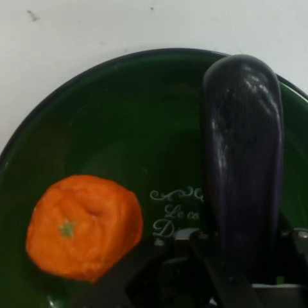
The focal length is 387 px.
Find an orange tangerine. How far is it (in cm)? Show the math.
Pixel: (85, 226)
Endpoints: (72, 279), (99, 177)
Apparent span = sqrt((99 - 72)^2 + (279 - 177)^2) = 106 px
Actual span: about 5.6 cm
Distance = focal length * actual span / apparent span = 387 * 5.6 / 106 = 20.4 cm
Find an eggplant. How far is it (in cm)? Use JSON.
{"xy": [244, 154], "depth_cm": 14.8}
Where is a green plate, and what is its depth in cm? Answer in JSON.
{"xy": [97, 116], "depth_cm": 25.0}
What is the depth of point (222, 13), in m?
0.278
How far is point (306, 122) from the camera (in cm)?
24.7
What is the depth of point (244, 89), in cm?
14.6
